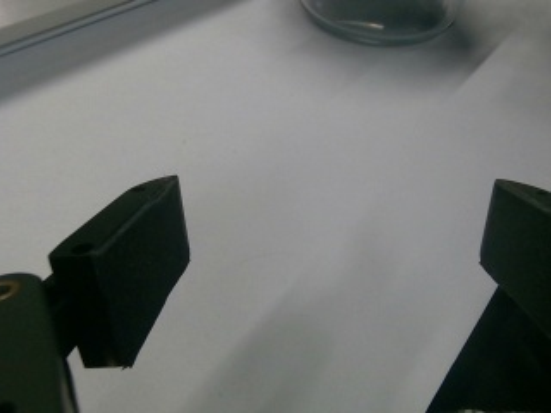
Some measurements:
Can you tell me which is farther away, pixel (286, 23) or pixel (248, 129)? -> pixel (286, 23)
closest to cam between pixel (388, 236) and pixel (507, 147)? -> pixel (388, 236)
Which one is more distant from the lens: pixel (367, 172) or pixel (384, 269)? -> pixel (367, 172)
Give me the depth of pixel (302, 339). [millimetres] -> about 140 mm
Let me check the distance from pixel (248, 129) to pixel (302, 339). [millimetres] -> about 119 mm
